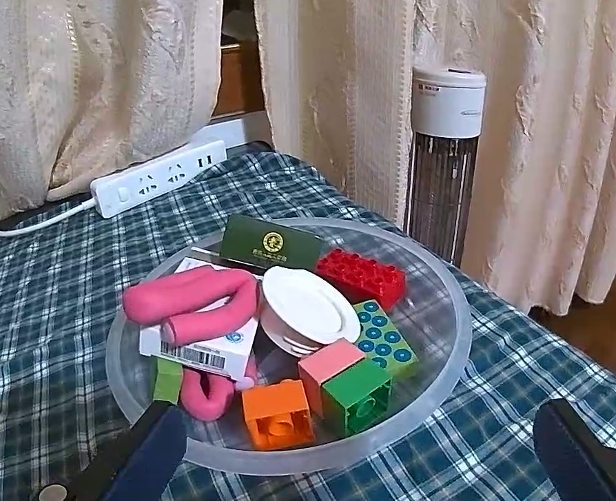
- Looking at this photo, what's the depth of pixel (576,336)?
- 117.4 centimeters.
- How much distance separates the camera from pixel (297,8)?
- Depth: 55.1 centimeters.
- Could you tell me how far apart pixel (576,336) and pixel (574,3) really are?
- 102.3 centimeters
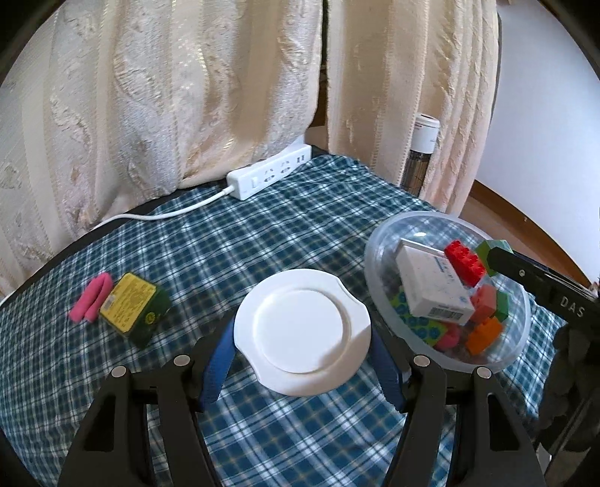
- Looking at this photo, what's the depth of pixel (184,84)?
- 23.5 centimeters.
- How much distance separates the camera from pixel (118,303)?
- Depth: 17.7 centimeters.
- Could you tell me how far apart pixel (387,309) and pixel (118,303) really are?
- 25.7 centimeters
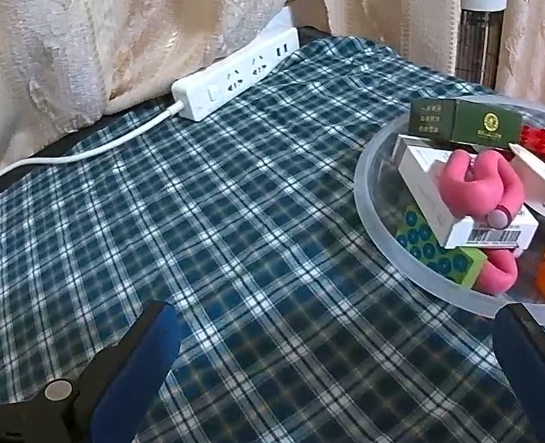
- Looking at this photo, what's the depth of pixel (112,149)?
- 42.3 centimeters.
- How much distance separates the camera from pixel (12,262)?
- Depth: 32.4 centimeters.
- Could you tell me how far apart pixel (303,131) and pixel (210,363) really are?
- 23.0 centimeters
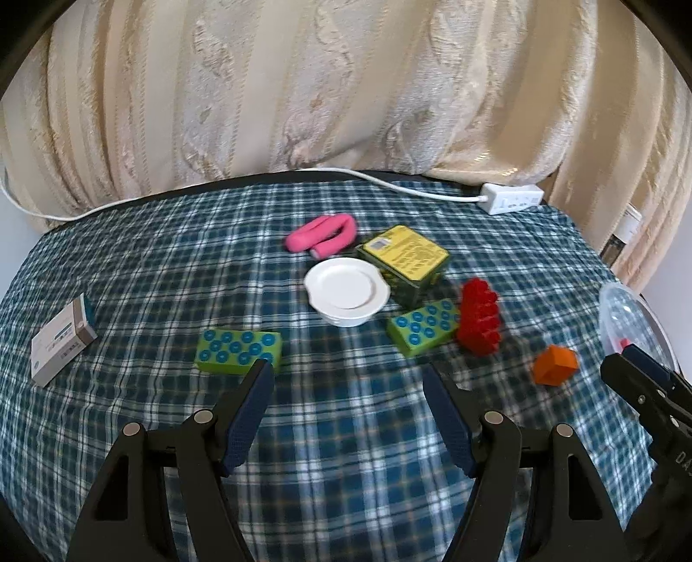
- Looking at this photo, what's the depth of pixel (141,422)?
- 13.1 centimeters.
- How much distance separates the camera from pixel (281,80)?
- Depth: 27.6 centimeters.
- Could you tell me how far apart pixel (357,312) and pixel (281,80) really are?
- 33.8 centimeters
